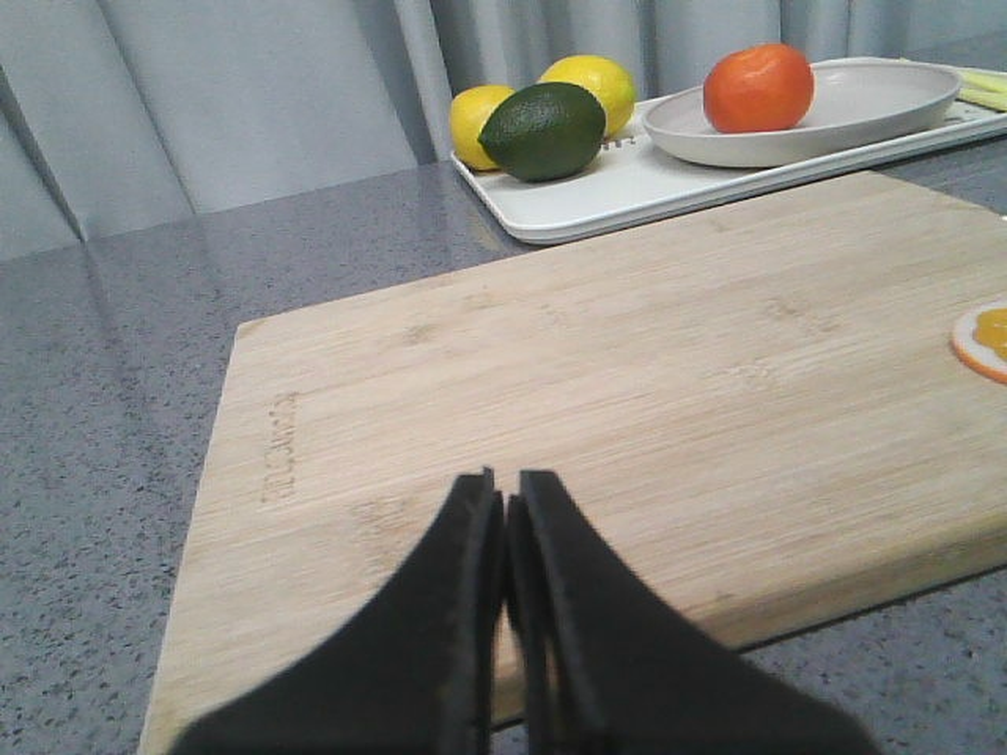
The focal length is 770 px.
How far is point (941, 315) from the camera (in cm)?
26.0
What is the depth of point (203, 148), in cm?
63.5
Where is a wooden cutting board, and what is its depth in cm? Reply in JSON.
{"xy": [735, 378], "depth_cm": 24.7}
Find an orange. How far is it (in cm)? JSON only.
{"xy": [760, 87], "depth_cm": 50.1}
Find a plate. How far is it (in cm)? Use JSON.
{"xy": [872, 101], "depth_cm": 56.1}
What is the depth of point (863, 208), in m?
0.357
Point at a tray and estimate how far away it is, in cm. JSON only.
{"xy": [634, 184], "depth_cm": 50.1}
